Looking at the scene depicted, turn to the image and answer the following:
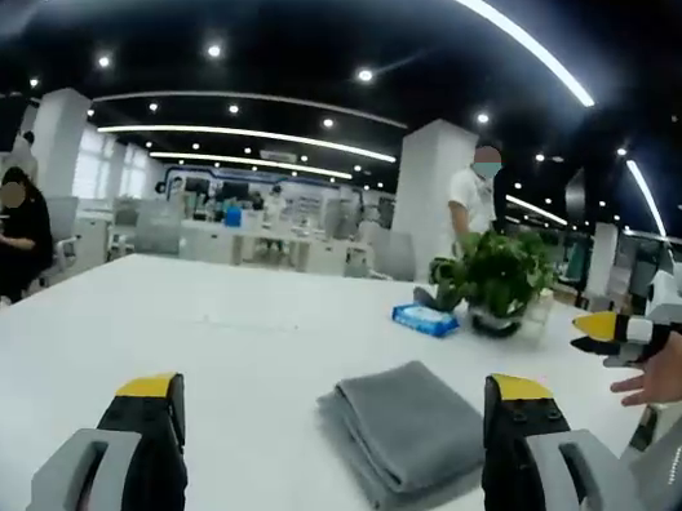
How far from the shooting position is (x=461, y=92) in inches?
117.29

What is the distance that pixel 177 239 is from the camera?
6.801 feet

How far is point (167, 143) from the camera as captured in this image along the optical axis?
5358 mm

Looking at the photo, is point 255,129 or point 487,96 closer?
point 487,96

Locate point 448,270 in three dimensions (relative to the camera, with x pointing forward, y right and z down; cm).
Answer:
(76.2, 31.6, 4.2)

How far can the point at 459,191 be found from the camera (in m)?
1.661

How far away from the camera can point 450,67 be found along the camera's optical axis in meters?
2.561

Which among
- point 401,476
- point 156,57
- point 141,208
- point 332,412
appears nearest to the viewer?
point 401,476

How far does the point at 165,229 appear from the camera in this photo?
205.0 cm

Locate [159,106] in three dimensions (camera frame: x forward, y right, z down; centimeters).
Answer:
(356.2, -320.1, -270.5)

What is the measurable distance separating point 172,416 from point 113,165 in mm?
6960

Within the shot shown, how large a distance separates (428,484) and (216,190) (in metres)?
6.292

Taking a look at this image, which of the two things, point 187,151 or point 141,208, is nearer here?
point 141,208

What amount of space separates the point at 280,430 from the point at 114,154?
22.817ft

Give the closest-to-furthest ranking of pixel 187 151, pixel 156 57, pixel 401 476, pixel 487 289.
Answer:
pixel 401 476, pixel 487 289, pixel 156 57, pixel 187 151

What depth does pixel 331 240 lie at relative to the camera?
9.866ft

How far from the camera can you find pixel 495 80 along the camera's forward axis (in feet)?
8.294

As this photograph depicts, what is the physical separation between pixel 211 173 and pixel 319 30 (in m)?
4.363

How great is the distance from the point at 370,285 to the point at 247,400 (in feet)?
2.895

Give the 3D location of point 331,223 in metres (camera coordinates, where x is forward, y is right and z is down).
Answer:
(3.846, -0.135, -0.446)

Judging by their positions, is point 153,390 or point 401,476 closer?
point 153,390

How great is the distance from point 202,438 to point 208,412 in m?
0.046

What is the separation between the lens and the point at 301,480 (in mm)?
190
